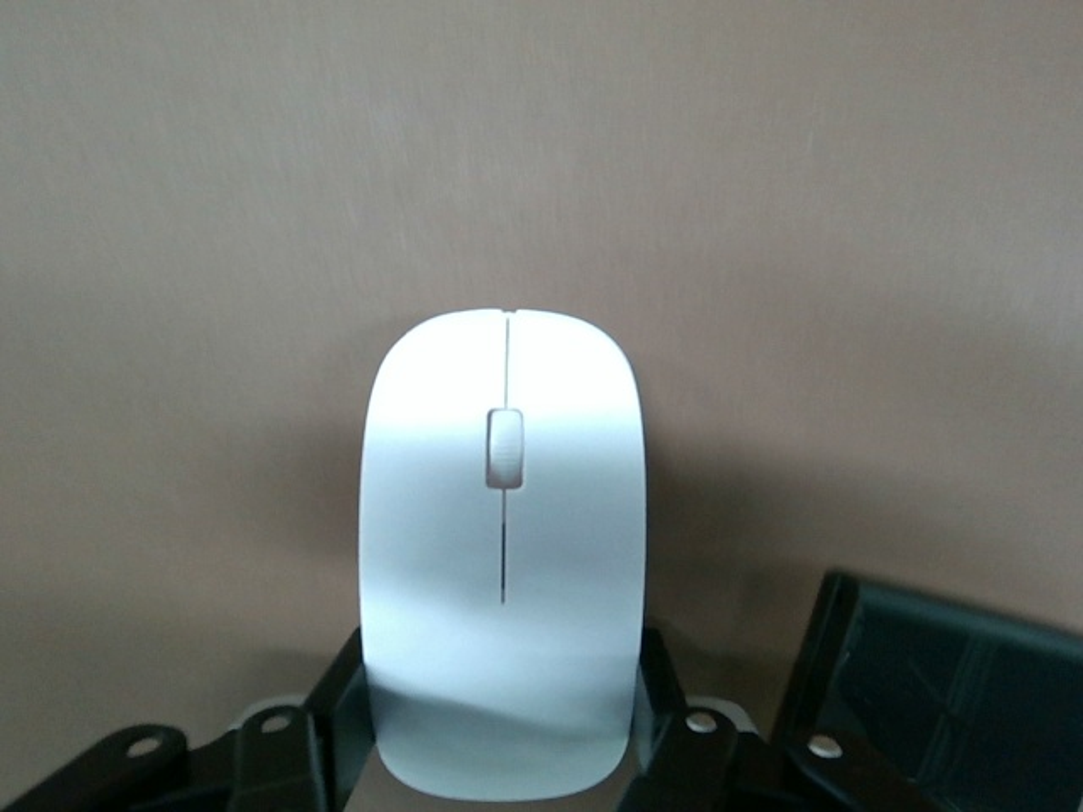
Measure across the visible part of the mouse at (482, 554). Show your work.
True span ≈ 5.7 cm
Opposite edges: (359, 554), (645, 554)
Apparent span = 645 − 359 = 286 px
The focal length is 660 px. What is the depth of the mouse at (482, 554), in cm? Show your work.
Depth = focal length × true span / apparent span = 660 × 5.7 / 286 = 13.2 cm
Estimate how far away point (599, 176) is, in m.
0.153
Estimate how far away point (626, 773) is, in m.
0.167
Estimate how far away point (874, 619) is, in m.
0.157
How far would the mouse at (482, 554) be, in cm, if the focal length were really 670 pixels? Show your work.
Depth = focal length × true span / apparent span = 670 × 5.7 / 286 = 13.4 cm
